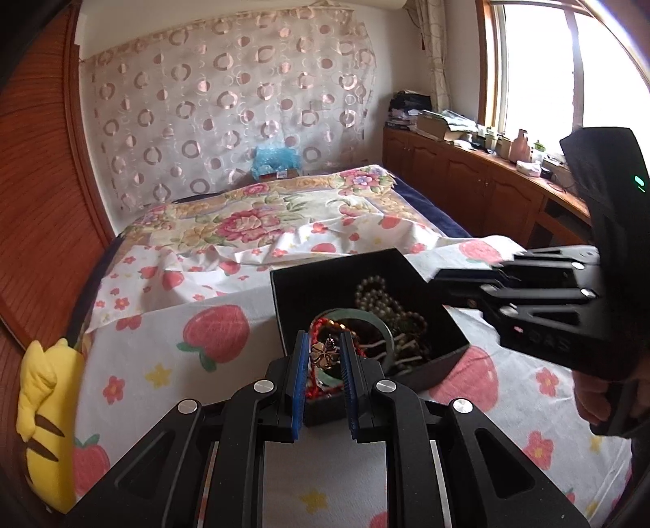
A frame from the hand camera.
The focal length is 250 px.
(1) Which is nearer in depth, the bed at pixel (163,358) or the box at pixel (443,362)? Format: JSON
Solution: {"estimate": "box"}
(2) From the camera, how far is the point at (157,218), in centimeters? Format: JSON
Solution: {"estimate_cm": 102}
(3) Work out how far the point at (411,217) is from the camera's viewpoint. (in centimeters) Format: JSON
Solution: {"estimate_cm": 100}
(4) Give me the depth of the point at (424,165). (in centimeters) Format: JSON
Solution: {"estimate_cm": 163}
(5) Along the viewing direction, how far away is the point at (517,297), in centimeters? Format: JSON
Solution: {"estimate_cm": 10}
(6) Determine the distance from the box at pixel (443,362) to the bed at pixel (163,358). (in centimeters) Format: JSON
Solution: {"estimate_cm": 26}
